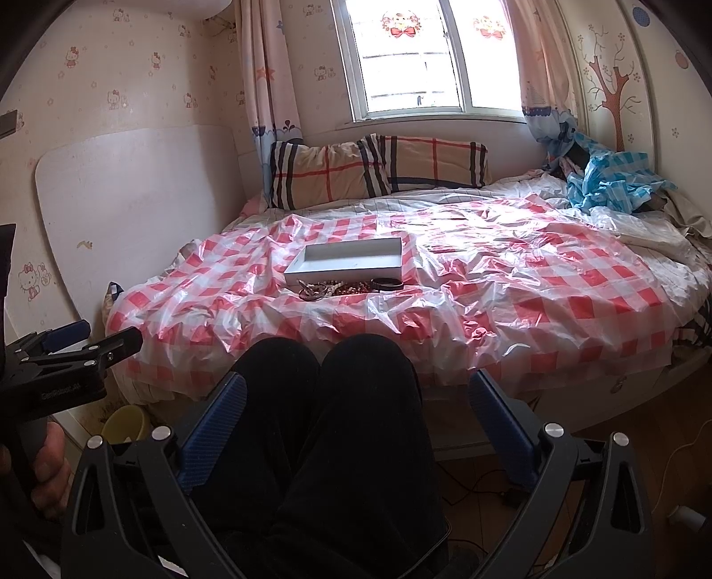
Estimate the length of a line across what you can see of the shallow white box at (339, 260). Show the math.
True size ≈ 30.1 cm
Endpoints: (290, 263), (401, 258)
Apparent size = √((401 − 290)² + (263 − 258)²) = 111 px
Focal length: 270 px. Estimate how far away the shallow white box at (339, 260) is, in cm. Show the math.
Distance = focal length × true size ÷ apparent size = 270 × 30.1 ÷ 111 = 73.2 cm
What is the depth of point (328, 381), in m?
0.336
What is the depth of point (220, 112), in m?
1.250
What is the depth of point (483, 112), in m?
1.267
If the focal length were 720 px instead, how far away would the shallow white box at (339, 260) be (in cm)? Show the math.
Distance = focal length × true size ÷ apparent size = 720 × 30.1 ÷ 111 = 195.2 cm
